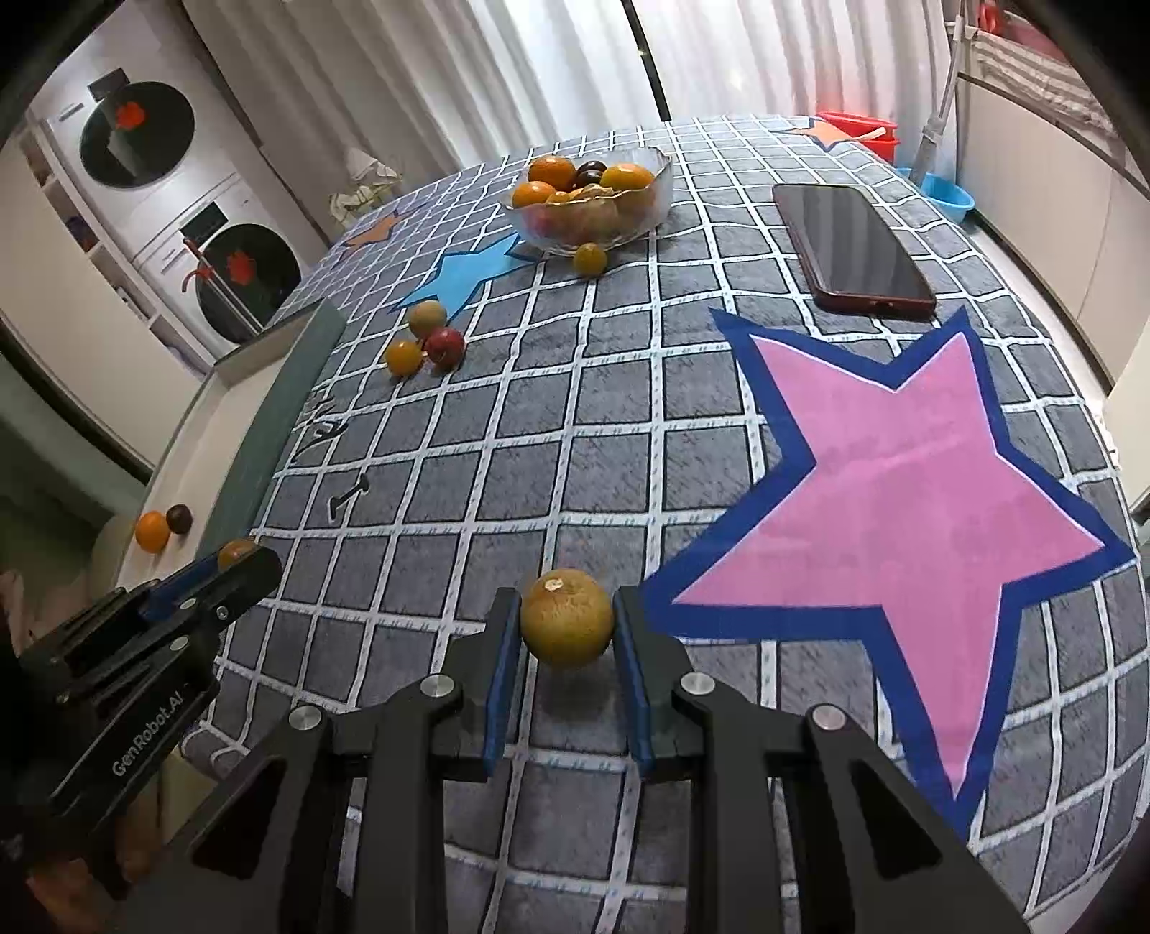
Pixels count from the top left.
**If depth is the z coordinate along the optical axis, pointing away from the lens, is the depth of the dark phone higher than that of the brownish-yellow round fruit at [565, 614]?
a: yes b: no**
a: yes

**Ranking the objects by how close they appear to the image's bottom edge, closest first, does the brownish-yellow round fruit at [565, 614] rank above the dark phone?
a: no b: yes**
b: yes

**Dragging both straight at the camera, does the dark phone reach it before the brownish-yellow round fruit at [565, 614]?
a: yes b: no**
b: no

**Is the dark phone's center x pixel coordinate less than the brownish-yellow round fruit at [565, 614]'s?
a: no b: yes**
a: no

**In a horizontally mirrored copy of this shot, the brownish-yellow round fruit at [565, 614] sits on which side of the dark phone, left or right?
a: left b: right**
b: right

